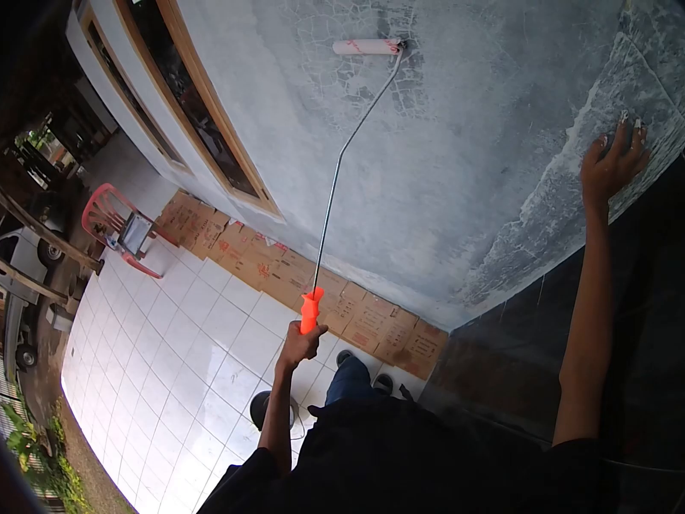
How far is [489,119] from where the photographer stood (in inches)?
12.80

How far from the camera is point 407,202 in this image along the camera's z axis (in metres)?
0.661

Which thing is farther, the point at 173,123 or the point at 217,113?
the point at 173,123

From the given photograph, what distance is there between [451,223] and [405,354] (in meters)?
1.063

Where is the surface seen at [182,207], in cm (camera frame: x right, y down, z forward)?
(-152.8, -47.0, 213.0)

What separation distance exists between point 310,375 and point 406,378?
569 mm

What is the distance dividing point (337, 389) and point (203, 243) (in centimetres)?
174.5

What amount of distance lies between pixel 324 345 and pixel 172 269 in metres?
1.420

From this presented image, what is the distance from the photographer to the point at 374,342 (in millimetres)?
1496

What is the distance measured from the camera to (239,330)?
5.379ft

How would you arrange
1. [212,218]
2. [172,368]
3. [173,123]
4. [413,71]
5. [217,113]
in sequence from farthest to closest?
[212,218] → [172,368] → [173,123] → [217,113] → [413,71]

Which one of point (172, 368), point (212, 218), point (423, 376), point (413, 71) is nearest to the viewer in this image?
point (413, 71)

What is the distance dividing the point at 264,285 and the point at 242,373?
62.1cm

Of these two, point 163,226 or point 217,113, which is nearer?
point 217,113

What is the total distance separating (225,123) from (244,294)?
125.5 centimetres

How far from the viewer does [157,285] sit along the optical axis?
72.51 inches

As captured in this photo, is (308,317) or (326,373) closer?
(308,317)

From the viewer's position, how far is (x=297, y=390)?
1.432 m

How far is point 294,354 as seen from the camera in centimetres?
47.5

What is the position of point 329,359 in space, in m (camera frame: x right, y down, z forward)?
(-0.085, 0.611, 1.494)

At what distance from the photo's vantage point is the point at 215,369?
1547mm

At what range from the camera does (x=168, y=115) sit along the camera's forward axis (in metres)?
0.887

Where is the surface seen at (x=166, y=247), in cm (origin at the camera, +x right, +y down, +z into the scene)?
(-160.4, -9.4, 200.5)
